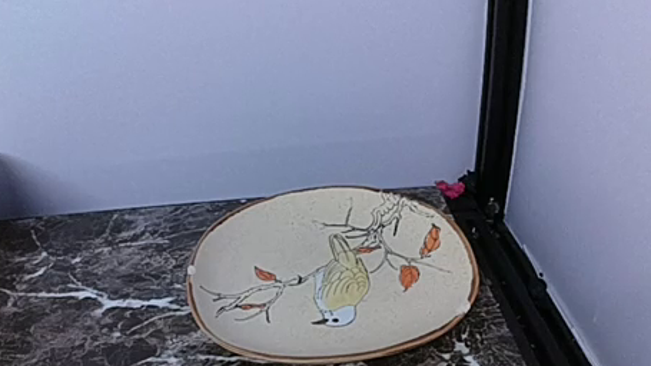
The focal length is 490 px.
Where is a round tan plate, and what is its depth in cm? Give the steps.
Location: (324, 275)
Edge pixels: (189, 275), (477, 275)
Size in the image = 477 − 189 = 288 px
Real size ≈ 19.2 cm
Depth = focal length × real size / size in the image = 490 × 19.2 / 288 = 32.7 cm
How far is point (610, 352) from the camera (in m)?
0.319
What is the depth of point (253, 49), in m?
0.419
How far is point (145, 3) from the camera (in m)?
0.380
